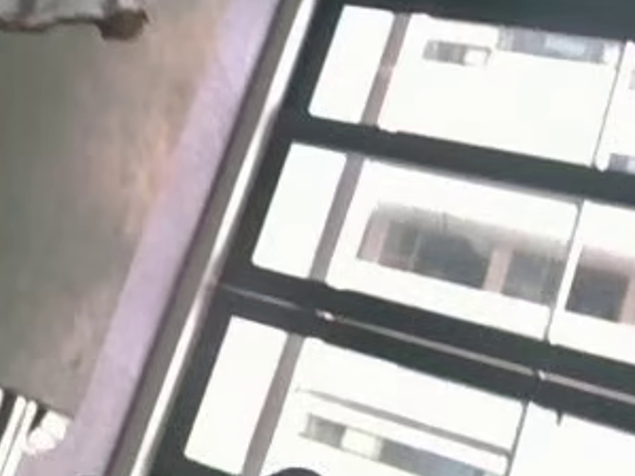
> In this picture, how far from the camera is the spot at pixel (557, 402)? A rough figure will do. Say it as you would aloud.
Two hundred eighty-five centimetres
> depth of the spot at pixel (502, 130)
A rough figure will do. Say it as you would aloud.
Three hundred nineteen centimetres
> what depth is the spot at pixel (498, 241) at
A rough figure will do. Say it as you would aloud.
Three hundred seven centimetres
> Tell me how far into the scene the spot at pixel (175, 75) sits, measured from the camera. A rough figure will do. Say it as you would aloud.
Seventy centimetres
